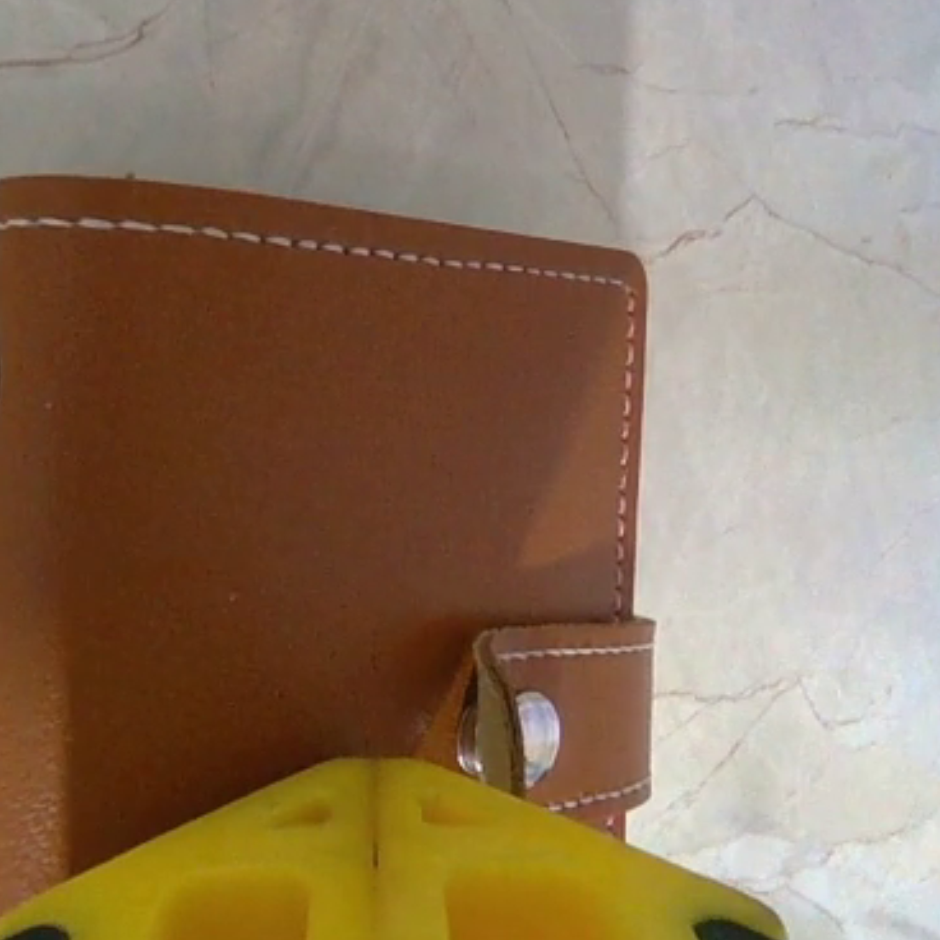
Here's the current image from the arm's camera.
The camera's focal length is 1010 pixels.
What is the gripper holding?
Nothing that can be seen

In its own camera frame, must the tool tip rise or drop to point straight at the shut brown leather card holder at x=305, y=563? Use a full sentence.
Aiming the end effector at the shut brown leather card holder at x=305, y=563 requires, in the camera image, a move up.

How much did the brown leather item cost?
The photo can't tell me its price.

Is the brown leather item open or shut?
Shut

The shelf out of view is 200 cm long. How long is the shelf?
200 cm

